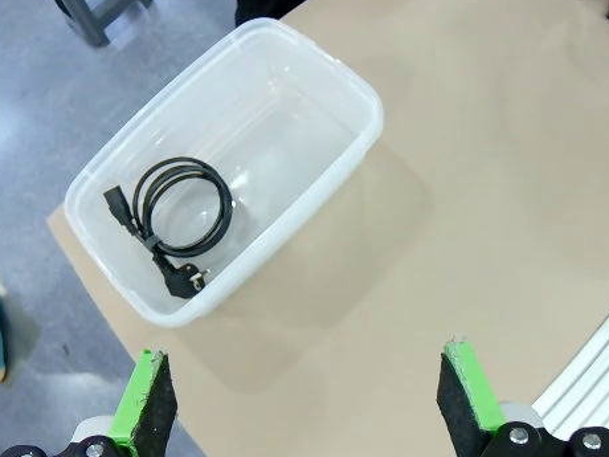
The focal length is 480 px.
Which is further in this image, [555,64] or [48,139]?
[48,139]

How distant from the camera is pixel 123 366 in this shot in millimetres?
1456

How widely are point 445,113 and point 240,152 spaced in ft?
0.885

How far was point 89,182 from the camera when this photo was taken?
50.3 centimetres

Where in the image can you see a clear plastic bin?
(322, 80)

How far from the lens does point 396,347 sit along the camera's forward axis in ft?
1.724

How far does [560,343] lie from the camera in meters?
0.502

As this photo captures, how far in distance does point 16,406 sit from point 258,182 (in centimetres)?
149.8

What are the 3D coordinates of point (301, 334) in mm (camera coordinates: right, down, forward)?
(-4, 121, 541)

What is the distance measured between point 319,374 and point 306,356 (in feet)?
0.081

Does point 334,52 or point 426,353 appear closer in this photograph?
point 426,353

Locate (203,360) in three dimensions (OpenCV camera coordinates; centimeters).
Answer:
(-12.0, 15.6, 54.5)

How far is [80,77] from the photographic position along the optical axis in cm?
181.4

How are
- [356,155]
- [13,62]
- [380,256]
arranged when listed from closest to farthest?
1. [356,155]
2. [380,256]
3. [13,62]

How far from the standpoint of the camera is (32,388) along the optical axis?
1468mm

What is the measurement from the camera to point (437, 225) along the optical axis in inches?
21.93

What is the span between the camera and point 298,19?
66.0cm

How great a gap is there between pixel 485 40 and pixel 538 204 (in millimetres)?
251
